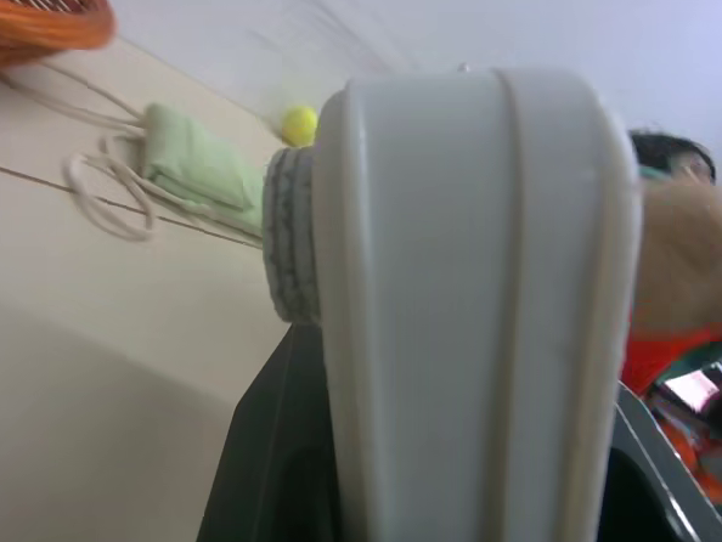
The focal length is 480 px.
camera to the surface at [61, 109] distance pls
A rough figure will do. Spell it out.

three hundred fifty-two millimetres

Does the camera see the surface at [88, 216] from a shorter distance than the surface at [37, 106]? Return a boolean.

true

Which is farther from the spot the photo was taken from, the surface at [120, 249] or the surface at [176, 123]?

the surface at [176, 123]

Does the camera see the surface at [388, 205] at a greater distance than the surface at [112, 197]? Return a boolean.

false

